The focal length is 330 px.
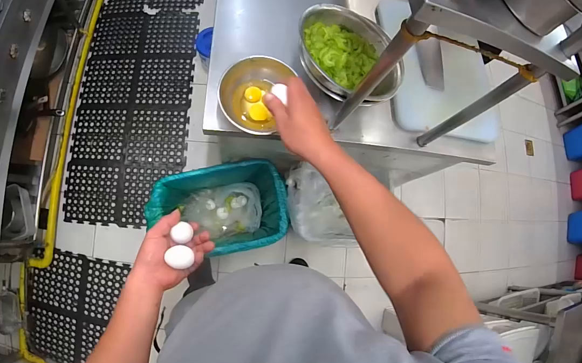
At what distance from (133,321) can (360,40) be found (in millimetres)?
720

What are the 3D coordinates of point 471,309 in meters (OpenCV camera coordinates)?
(0.198, 0.130, 0.293)

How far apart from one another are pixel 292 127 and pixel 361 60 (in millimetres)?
305

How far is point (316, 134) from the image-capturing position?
0.499 metres

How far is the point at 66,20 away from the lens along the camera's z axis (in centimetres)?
117.5

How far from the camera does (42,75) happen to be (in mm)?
1159

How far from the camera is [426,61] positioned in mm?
778

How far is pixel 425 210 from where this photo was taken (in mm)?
1657

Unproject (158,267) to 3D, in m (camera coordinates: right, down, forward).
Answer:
(-0.215, 0.145, 0.503)

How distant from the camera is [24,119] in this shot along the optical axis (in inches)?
40.42

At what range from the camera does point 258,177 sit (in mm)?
1263

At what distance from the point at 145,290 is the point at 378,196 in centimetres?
38.0

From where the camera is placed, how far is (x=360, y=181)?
458 mm

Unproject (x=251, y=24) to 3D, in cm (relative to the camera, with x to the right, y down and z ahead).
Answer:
(-8.0, -37.4, 72.6)

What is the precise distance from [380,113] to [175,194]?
0.743 metres

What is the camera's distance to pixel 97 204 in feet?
4.353
